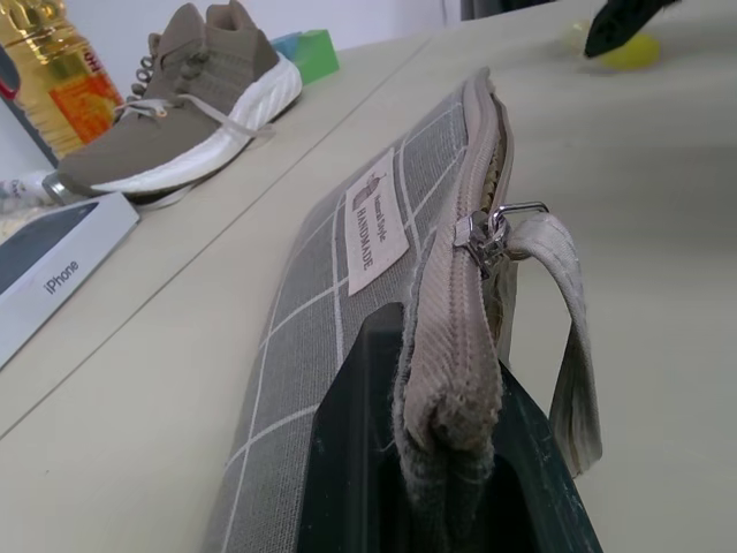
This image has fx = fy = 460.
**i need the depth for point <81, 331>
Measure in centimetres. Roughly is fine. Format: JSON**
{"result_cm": 25}

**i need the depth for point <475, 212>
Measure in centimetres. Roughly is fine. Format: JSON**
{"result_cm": 8}

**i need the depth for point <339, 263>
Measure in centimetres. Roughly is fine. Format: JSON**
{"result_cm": 15}

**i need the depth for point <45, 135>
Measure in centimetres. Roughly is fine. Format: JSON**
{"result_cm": 48}

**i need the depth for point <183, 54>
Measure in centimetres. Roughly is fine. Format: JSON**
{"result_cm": 39}

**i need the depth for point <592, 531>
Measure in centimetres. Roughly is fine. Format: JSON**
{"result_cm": 6}

